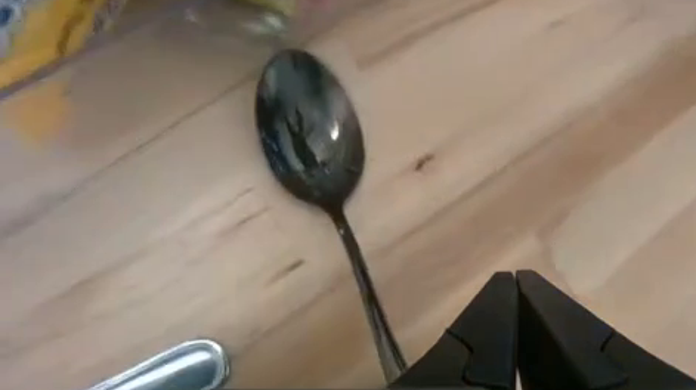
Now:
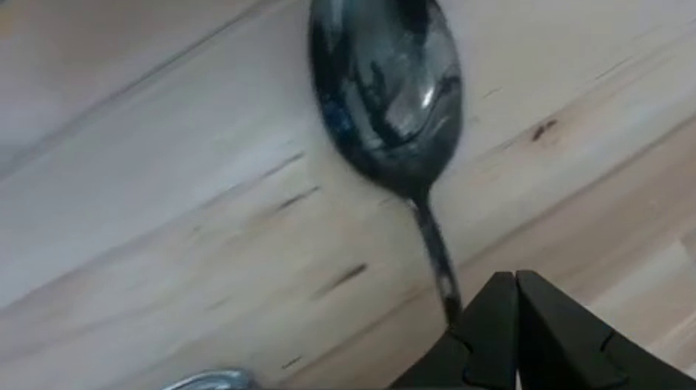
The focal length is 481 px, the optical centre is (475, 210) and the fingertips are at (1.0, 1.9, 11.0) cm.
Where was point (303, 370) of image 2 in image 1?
[259, 338]
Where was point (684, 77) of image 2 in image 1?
[522, 123]
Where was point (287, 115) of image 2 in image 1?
[241, 163]
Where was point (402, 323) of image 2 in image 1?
[332, 300]
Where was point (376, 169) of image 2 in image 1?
[304, 191]
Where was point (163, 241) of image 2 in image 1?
[154, 253]
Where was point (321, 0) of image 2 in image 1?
[263, 85]
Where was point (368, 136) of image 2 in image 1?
[294, 161]
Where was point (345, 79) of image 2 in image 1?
[278, 121]
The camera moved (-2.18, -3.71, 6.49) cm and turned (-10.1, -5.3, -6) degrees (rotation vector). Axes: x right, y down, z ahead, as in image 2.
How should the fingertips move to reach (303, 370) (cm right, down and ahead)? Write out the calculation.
Match in image 1: (259, 338)
Lens distortion: small
Without the rotation = (259, 338) rotated by (10.1, 5.3, 6) degrees = (308, 228)
Parallax in y = 228 - 370 = -142 px
Pixels from centre = 228 - 210 = 18 px
Depth = (focal length · move down - pixels from centre · move ahead) / parallax = (481 · (-3.71) - 18 · 6.49) / (-142) = (-1784.51 - 116.82) / (-142) = -1901.33 / (-142) = 13.4 cm
Right of the camera = (x - centre x) · depth / focal length = (303 - 475) · 13.4 / 481 = -4.8 cm
Down from the camera = (y - centre y) · depth / focal length = (370 - 210) · 13.4 / 481 = 4.5 cm
From the fingertips = (right, down, depth) - fingertips = (-4.8, 4.5, 13.4) - (1.0, 1.9, 11.0) = (-5.8, 2.6, 2.4) cm
Would closing now pinch that exact spot? no
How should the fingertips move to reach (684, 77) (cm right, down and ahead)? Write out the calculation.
Match in image 1: (522, 123)
Lens distortion: small
Without the rotation = (522, 123) rotated by (10.1, 5.3, 6) degrees = (585, 38)
Parallax in x = 585 - 684 = -99 px
Pixels from centre = 585 - 475 = 110 px
Depth = (focal length · move right - pixels from centre · move ahead) / parallax = (481 · (-2.18) - 110 · 6.49) / (-99) = (-1048.58 - 713.9) / (-99) = -1762.48 / (-99) = 17.8 cm
Right of the camera = (x - centre x) · depth / focal length = (684 - 475) · 17.8 / 481 = 7.7 cm
Down from the camera = (y - centre y) · depth / focal length = (77 - 210) · 17.8 / 481 = -4.9 cm
From the fingertips = (right, down, depth) - fingertips = (7.7, -4.9, 17.8) - (1.0, 1.9, 11.0) = (6.7, -6.8, 6.8) cm
Would closing now pinch that exact spot? no
